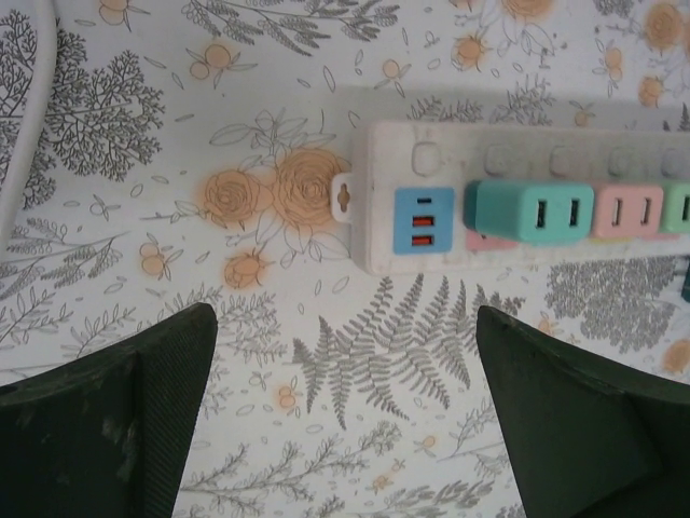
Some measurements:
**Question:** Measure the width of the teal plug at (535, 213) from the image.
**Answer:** A gripper closing on the teal plug at (535, 213) needs an opening of about 2.6 centimeters.

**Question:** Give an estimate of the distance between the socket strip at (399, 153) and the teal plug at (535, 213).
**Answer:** The direct distance between the socket strip at (399, 153) and the teal plug at (535, 213) works out to 6.8 centimeters.

